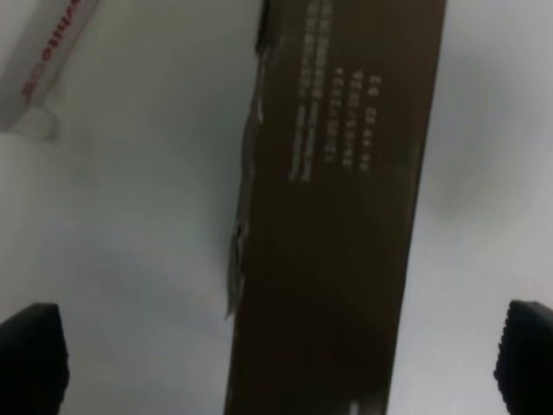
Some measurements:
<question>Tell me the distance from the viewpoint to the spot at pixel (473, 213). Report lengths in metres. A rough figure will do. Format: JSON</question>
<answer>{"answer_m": 0.16}</answer>
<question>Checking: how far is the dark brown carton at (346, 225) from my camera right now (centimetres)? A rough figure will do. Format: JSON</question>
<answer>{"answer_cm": 10}</answer>
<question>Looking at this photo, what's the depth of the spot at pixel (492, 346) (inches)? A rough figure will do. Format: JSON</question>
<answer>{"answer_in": 7}</answer>
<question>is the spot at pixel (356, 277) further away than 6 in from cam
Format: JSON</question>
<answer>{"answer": false}</answer>
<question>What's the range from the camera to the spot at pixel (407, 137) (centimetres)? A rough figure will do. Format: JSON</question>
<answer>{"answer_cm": 10}</answer>
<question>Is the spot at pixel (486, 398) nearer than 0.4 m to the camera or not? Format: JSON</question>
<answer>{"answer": true}</answer>
